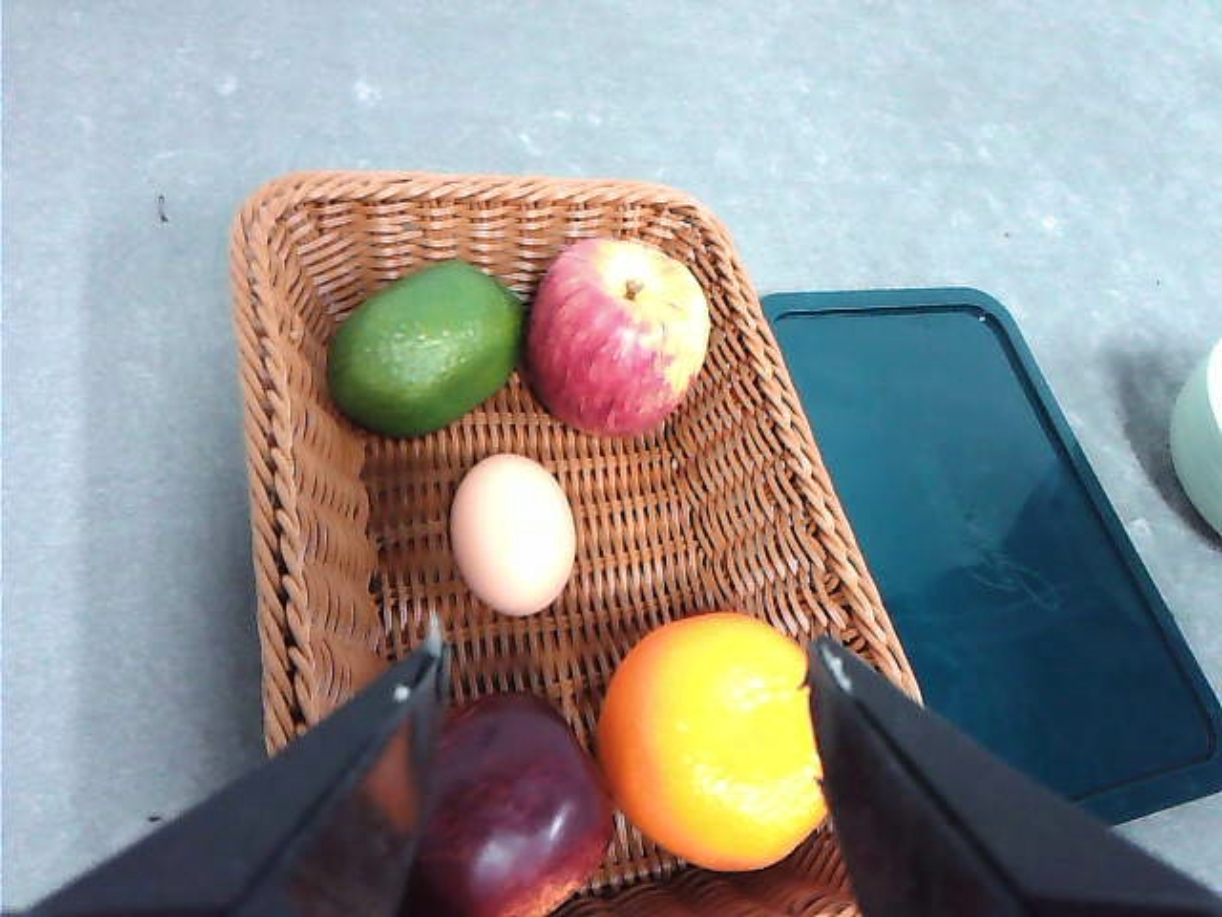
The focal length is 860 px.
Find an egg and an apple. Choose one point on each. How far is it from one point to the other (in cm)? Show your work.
Egg: at (510, 514), depth ≈ 30.0 cm
Apple: at (617, 335), depth ≈ 31.5 cm
Difference in the image plane ≈ 7.4 cm
Depth difference = 31.5 - 30.0 = 1.5 cm
Total distance = √(difference in the image plane² + depth difference²) = √(7.4² + 1.5²) = 7.6 cm
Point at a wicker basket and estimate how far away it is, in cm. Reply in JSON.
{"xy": [711, 511], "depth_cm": 35.7}
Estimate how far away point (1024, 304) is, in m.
0.52
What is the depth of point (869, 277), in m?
0.49
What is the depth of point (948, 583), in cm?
39.4
